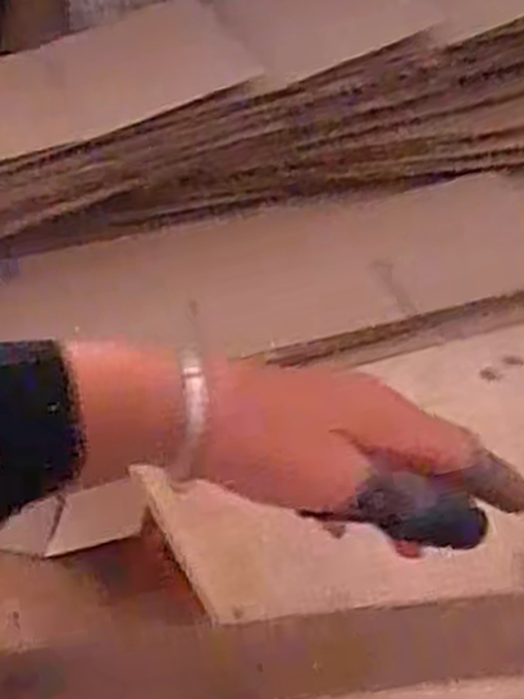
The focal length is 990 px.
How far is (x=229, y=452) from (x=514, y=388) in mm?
305

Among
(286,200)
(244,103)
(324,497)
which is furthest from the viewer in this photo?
(286,200)

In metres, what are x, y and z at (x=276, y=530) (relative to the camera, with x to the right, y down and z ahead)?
(0.006, 0.096, 0.534)

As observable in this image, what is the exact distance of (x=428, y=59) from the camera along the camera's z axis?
0.67 m

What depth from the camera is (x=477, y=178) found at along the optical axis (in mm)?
714

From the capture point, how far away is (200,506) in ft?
1.72

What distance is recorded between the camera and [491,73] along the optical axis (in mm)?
703

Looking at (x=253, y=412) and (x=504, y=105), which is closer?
(x=253, y=412)

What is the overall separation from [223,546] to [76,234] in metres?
0.22

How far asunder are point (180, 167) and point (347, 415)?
293 millimetres

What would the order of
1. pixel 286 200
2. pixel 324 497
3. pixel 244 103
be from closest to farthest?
pixel 324 497 → pixel 244 103 → pixel 286 200

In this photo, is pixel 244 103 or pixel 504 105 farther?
pixel 504 105

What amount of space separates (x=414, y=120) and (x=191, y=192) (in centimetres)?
16.6

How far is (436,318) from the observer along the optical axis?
2.081 ft

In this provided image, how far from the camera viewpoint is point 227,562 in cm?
53.7

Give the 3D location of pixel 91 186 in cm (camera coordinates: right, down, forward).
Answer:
(-10.6, -10.1, 60.3)

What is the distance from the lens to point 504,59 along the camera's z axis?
0.70 meters

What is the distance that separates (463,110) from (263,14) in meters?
0.15

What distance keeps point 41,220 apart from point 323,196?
20.1 cm

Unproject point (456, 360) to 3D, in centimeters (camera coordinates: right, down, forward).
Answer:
(11.8, 0.6, 62.6)

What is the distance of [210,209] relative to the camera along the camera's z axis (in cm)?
66.3

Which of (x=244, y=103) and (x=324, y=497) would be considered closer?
(x=324, y=497)

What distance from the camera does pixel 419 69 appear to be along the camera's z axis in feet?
2.18
